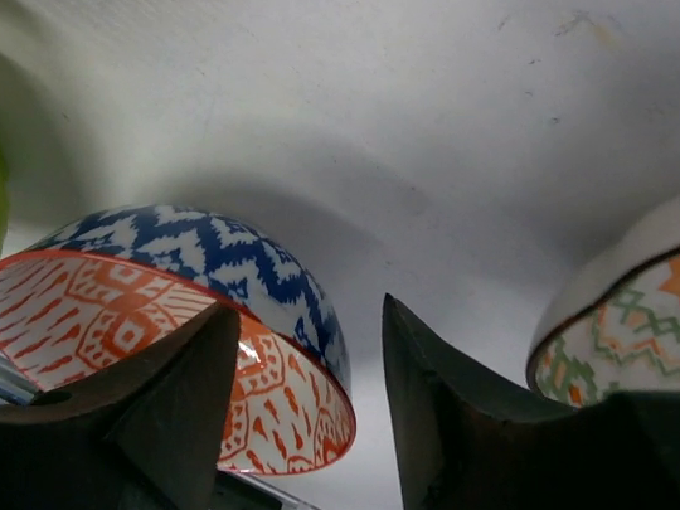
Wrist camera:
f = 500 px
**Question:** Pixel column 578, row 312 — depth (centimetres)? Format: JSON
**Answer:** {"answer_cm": 11.8}

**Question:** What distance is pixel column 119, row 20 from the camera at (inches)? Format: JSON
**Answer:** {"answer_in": 5.0}

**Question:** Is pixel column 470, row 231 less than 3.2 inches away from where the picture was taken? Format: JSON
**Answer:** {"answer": false}

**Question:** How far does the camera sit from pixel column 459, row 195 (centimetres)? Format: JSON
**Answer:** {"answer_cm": 14.4}

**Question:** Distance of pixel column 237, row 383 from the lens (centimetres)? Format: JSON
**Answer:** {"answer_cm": 20.0}

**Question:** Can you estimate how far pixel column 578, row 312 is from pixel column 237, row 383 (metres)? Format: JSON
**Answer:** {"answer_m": 0.133}

